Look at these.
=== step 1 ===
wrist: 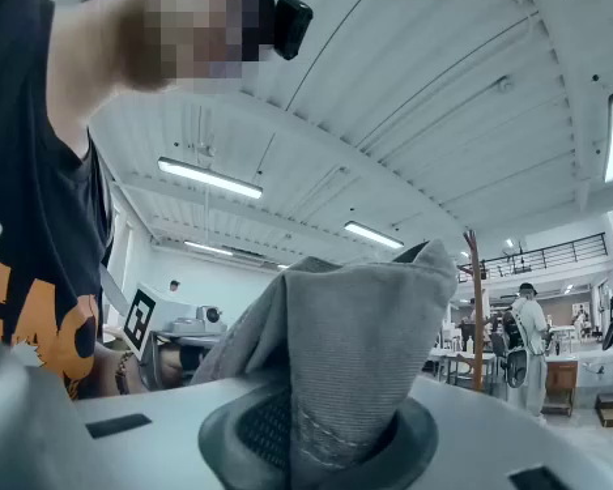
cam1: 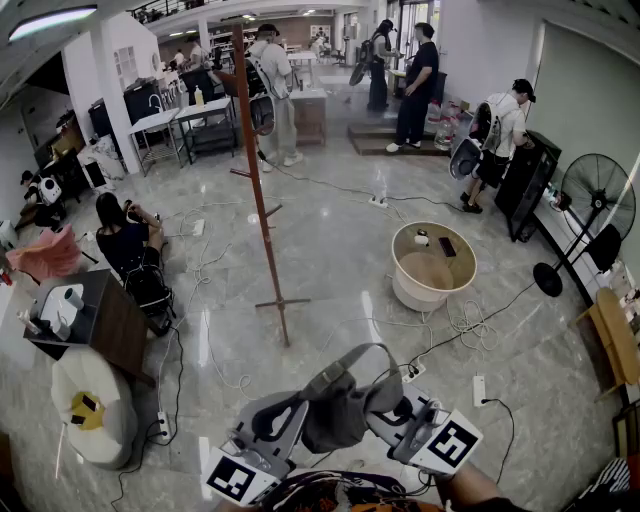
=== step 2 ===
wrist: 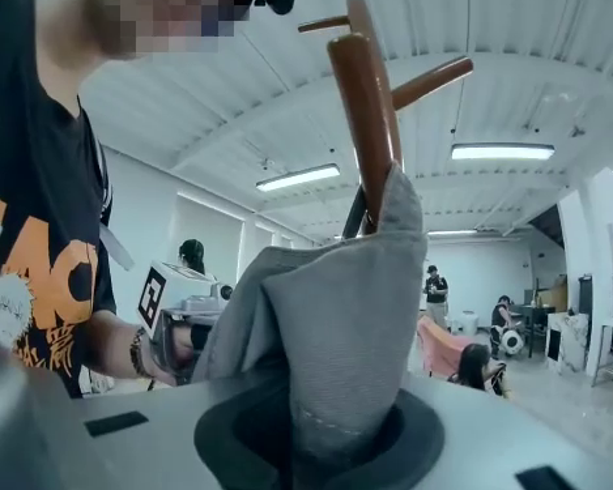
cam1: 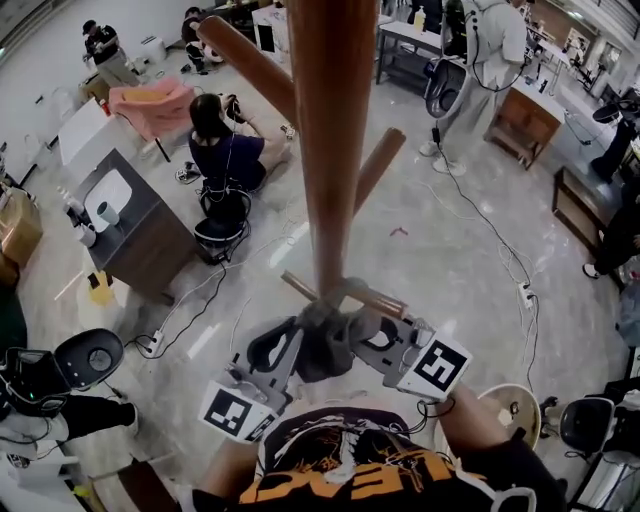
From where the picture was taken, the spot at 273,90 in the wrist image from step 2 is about 1.5m away.
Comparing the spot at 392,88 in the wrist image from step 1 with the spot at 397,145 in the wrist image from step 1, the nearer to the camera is the spot at 392,88 in the wrist image from step 1.
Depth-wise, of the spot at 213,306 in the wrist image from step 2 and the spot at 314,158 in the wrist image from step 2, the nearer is the spot at 213,306 in the wrist image from step 2.
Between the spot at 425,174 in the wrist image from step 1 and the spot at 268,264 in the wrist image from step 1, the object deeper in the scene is the spot at 268,264 in the wrist image from step 1.
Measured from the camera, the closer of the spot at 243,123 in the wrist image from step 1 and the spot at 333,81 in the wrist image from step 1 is the spot at 333,81 in the wrist image from step 1.
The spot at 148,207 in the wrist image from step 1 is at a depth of 3.4m.
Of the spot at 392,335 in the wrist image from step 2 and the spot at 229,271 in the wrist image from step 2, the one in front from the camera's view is the spot at 392,335 in the wrist image from step 2.
